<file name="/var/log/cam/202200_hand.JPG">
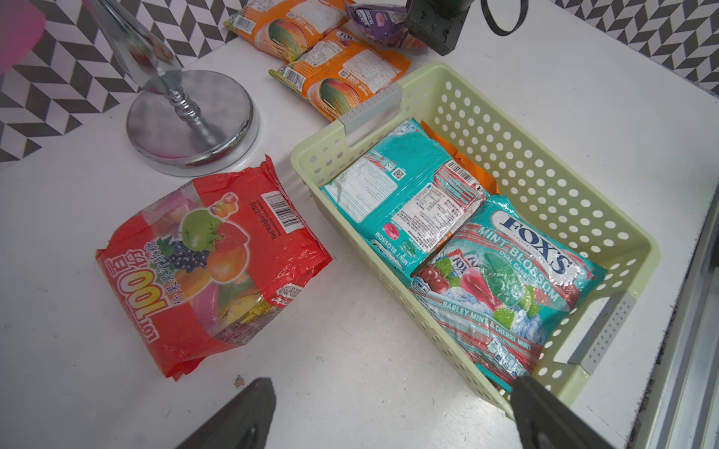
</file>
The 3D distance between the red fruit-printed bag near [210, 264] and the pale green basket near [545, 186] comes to 346 millimeters.
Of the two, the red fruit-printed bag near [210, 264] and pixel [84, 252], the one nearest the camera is the red fruit-printed bag near [210, 264].
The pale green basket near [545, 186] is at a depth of 277 millimeters.
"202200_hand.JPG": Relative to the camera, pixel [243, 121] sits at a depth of 320 millimeters.
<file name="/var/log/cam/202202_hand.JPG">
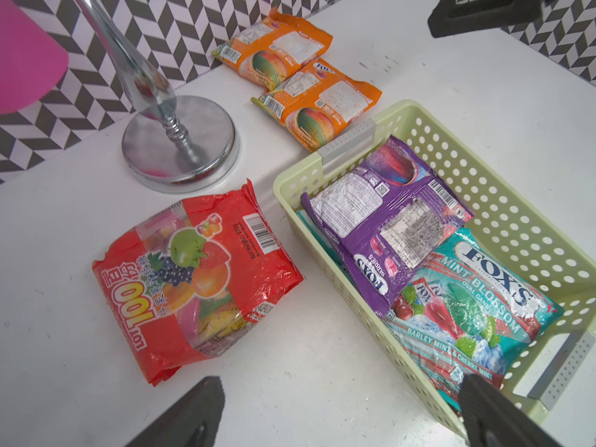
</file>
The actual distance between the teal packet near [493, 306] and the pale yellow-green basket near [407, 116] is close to 230 millimeters.
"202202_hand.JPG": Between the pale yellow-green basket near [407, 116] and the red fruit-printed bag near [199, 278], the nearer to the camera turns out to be the red fruit-printed bag.
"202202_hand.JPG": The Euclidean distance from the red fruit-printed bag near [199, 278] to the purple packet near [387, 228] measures 191 millimeters.
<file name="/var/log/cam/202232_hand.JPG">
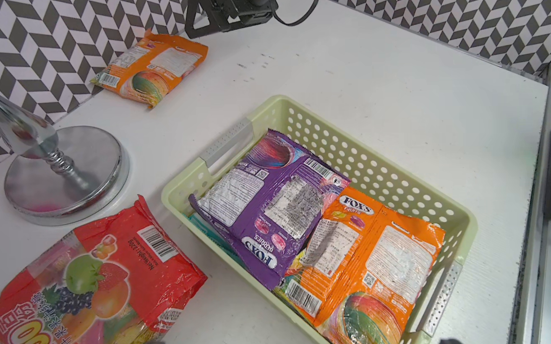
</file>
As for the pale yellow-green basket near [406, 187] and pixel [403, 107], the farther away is pixel [403, 107].
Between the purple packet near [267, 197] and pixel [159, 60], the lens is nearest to the purple packet near [267, 197].
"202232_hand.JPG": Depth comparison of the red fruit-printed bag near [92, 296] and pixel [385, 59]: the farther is pixel [385, 59].
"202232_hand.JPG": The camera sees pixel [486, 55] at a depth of 654 millimeters.
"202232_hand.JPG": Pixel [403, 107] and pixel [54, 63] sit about 579 millimeters from each other.
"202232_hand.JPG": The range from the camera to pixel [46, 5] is 426 millimeters.
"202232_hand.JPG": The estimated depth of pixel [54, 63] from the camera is 457 millimeters.
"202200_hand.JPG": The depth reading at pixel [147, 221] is 231 millimeters.
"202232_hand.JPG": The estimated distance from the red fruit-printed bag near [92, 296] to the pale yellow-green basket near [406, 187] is 366 millimeters.
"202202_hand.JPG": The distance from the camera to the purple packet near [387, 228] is 247 millimeters.
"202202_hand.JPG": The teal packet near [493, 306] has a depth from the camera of 226 millimeters.
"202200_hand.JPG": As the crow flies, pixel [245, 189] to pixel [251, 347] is 148 millimeters.
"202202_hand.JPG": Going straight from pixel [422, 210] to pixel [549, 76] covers 468 millimeters.
